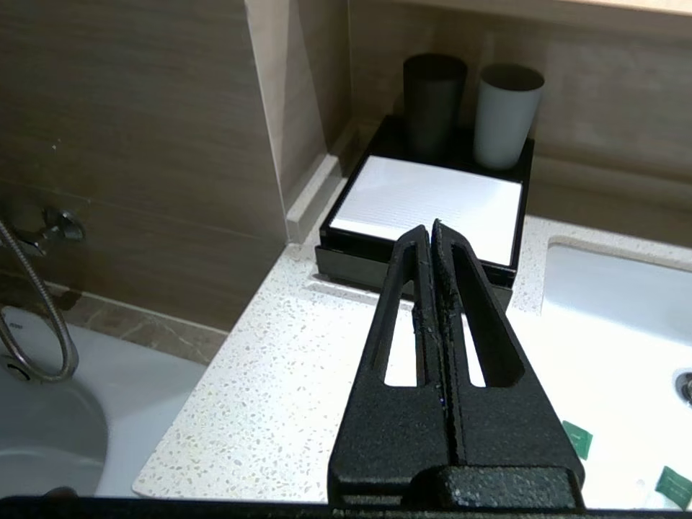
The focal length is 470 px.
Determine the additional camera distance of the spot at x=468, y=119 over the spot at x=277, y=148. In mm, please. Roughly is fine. Roughly 128 millimeters farther from the camera.
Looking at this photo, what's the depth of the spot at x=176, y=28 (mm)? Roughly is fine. Looks like 430 millimeters.
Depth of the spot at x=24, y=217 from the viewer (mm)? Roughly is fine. Its depth is about 783 millimeters.
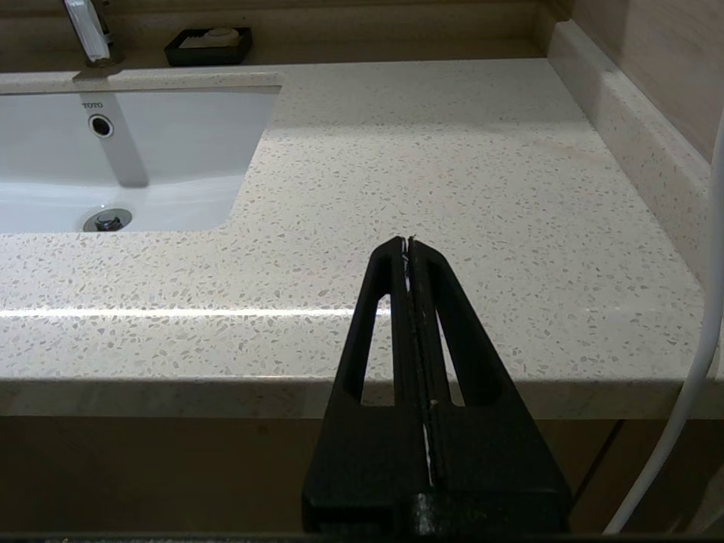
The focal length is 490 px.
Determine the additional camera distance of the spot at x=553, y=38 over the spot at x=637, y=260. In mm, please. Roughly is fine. Roughly 223 millimeters farther from the camera.
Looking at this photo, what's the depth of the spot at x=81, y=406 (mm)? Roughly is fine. Looks like 266 millimeters.
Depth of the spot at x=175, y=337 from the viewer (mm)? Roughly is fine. Its depth is about 266 millimeters.
